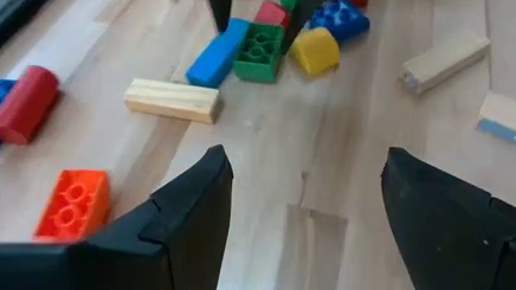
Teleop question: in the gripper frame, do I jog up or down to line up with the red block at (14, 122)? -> Down.
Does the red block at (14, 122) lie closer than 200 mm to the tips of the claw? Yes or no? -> No.
